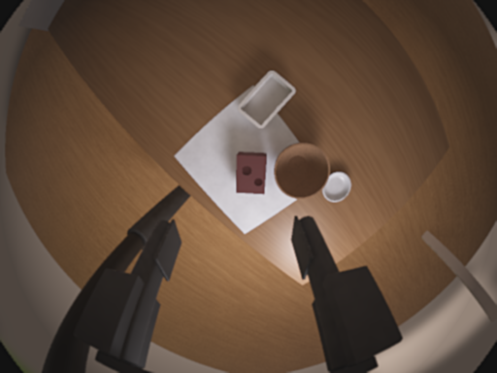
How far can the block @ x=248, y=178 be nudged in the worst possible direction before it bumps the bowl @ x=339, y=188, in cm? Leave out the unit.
14.2
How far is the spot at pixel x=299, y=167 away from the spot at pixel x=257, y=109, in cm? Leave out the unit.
16.5
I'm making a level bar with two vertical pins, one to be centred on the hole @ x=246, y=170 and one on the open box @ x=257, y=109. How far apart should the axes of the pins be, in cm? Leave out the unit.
15.6
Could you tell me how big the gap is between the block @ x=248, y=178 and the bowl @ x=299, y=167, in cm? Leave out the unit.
1.6
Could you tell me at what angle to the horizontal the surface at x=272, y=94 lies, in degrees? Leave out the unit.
0
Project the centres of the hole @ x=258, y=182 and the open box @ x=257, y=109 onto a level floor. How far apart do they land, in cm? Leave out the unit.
17.6
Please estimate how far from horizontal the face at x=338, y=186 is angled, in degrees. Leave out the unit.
1
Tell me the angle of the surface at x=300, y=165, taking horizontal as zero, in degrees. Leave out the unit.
0
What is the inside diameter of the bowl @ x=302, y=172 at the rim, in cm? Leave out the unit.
11.3
